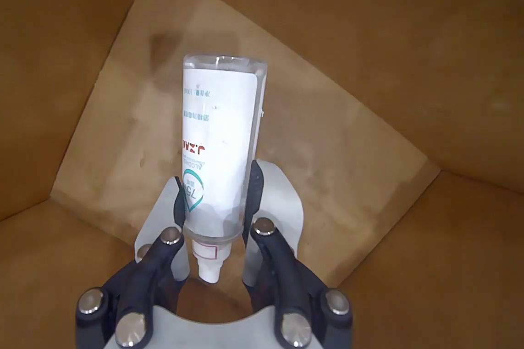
Measured across, the white printed label at (218, 120) comes to 32 mm.
Seen from the camera, the box at (29, 64) lies at a depth of 110 mm.
The span of the white printed label at (218, 120) along its longest direction is 77 mm.
The distance from the camera to the white printed label at (218, 120) is 93 mm.
